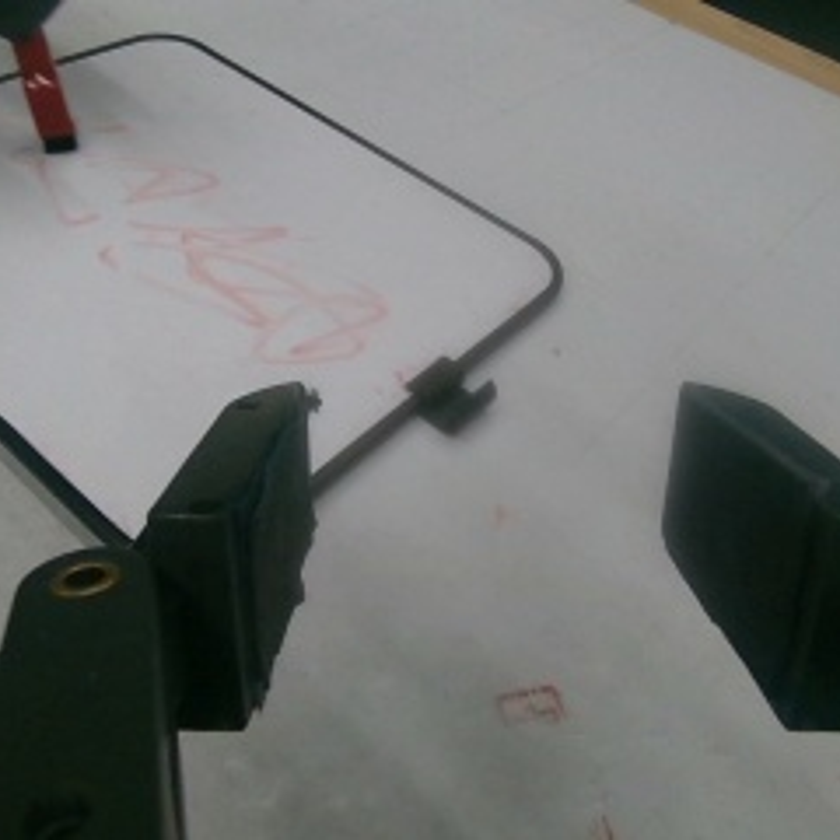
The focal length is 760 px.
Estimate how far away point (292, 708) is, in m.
0.149
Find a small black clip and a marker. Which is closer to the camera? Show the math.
Small black clip: at (449, 404), depth ≈ 20.2 cm
Marker: at (29, 47), depth ≈ 22.2 cm
Compare the depths: 20.2 < 22.2
Closer: small black clip
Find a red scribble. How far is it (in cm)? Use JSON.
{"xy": [530, 705], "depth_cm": 15.7}
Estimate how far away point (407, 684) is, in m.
0.156
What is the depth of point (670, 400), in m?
0.219
